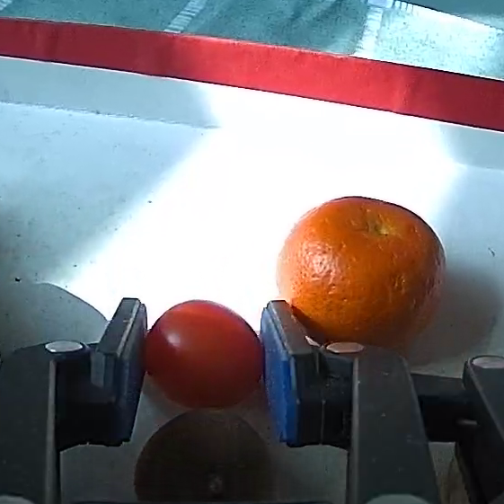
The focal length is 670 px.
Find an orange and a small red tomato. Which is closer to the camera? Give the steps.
Orange: at (361, 263), depth ≈ 16.1 cm
Small red tomato: at (201, 352), depth ≈ 12.5 cm
Compare the depths: 12.5 < 16.1
Answer: small red tomato
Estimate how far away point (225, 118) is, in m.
0.246
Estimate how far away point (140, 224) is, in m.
0.209
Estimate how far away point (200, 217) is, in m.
0.212
